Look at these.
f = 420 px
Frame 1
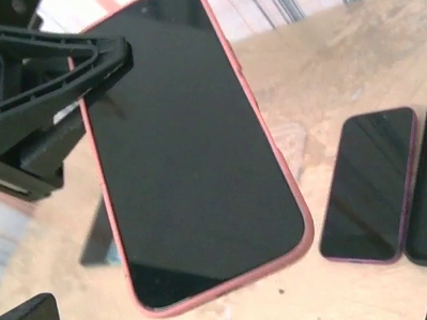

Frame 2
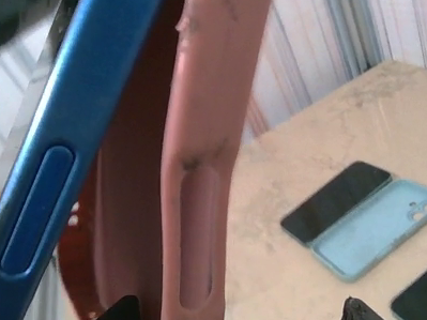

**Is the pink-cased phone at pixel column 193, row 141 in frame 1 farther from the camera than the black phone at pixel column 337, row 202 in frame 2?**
no

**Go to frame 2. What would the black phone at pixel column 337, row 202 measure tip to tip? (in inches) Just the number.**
5.7

